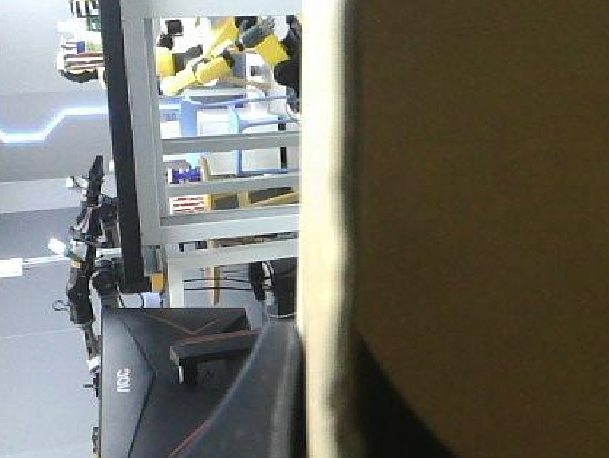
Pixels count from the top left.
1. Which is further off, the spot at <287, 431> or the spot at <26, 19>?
the spot at <26, 19>
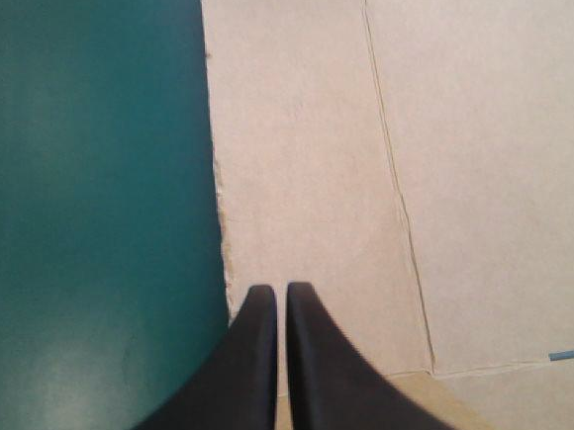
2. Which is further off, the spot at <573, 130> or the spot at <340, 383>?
the spot at <573, 130>
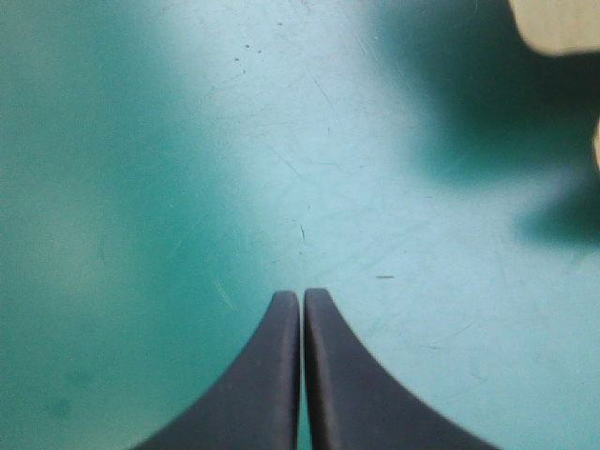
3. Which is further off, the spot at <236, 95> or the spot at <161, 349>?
the spot at <236, 95>
